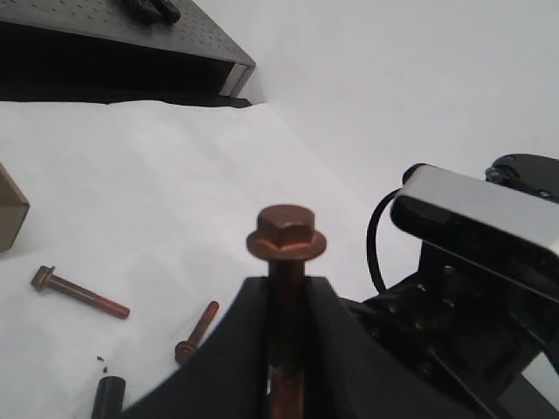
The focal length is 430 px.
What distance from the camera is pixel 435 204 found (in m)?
0.16

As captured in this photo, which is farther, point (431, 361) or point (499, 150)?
point (499, 150)

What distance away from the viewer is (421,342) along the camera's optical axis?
0.16 metres

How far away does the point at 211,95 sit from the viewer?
0.79 metres

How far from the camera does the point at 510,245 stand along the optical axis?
0.14 meters

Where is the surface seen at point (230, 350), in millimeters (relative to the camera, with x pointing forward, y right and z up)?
(79, -9, -29)

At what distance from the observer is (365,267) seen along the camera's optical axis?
62.8 cm

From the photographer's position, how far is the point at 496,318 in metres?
0.19

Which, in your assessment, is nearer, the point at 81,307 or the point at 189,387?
the point at 189,387

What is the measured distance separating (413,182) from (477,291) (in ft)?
0.19

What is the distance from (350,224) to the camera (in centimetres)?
70.2

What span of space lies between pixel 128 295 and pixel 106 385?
0.284 feet

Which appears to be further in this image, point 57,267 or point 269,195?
point 269,195

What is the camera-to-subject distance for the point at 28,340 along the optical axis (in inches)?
11.31

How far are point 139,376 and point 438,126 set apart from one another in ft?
1.91

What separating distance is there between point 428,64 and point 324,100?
0.19m

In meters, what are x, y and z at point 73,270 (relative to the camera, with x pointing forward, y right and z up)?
(0.346, -0.164, -0.063)

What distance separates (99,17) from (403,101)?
479mm

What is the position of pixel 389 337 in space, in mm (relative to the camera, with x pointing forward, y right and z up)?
(173, 44, -58)

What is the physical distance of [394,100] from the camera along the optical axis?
734 mm

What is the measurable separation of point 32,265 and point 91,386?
10.3cm

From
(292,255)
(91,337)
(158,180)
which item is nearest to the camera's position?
(292,255)

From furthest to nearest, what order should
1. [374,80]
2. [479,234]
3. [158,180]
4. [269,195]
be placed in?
[374,80] → [269,195] → [158,180] → [479,234]
